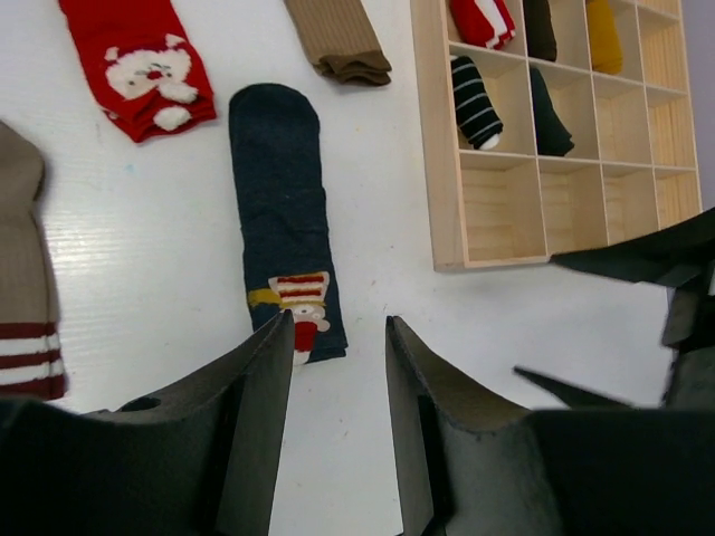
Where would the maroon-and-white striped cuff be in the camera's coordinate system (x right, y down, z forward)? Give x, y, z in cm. (-22.1, 6.1, 29.4)
